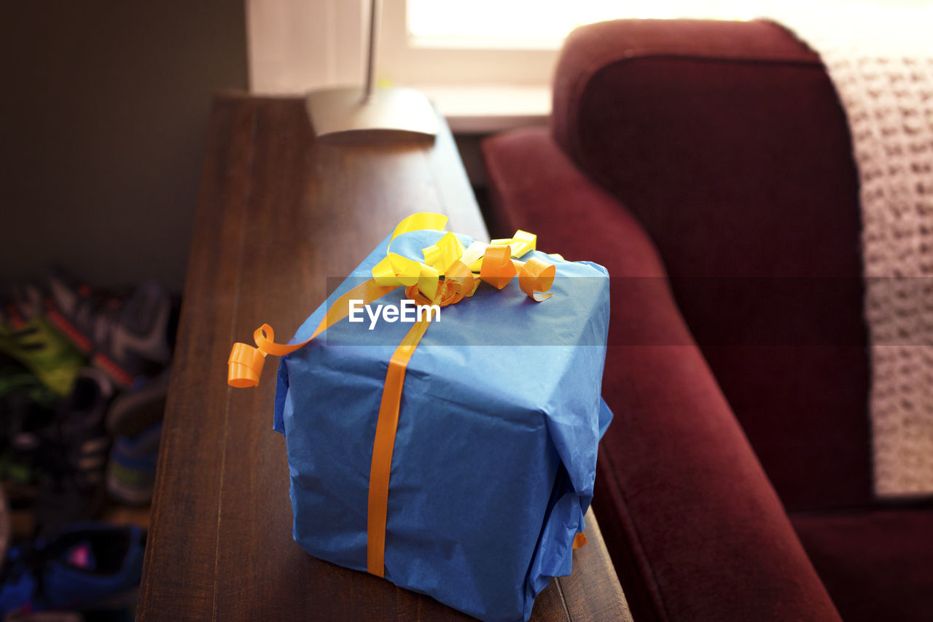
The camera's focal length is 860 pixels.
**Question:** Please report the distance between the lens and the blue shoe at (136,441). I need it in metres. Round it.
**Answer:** 1.08 m

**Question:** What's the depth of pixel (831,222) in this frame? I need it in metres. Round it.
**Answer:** 0.95 m

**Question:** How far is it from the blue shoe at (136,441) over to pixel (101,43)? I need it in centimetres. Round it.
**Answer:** 49 cm

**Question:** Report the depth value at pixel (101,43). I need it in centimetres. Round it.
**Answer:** 105 cm

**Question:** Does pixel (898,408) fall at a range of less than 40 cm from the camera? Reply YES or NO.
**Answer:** NO

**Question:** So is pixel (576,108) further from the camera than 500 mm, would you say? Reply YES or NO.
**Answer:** YES

